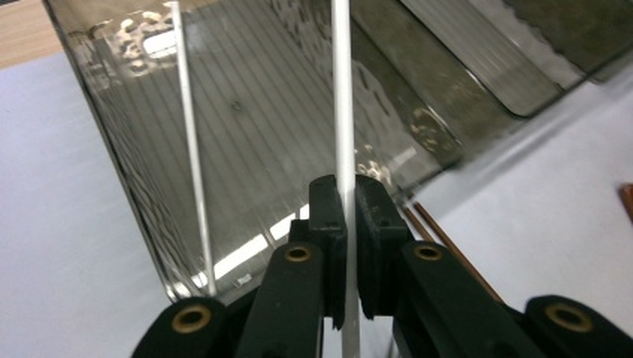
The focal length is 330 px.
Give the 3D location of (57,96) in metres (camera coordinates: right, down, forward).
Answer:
(-0.193, -0.062, 0.240)

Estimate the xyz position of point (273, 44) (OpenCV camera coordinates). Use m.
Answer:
(-0.036, -0.115, 0.275)

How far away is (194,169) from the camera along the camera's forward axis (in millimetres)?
221

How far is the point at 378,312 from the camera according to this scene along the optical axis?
0.078 m

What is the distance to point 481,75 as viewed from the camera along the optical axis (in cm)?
28.7

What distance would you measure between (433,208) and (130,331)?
209 millimetres

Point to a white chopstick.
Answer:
[344,112]

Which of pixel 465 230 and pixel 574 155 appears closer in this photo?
pixel 465 230

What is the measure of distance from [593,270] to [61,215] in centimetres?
36.4

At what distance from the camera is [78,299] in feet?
0.620

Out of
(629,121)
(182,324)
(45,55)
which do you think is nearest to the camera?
(182,324)

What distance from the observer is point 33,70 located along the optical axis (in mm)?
246

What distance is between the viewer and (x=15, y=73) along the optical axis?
0.800 ft

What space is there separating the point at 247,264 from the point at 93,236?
3.92 inches

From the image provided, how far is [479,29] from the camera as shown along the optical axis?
1.013 ft

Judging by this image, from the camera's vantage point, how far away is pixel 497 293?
216 mm

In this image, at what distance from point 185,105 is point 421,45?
0.557 ft
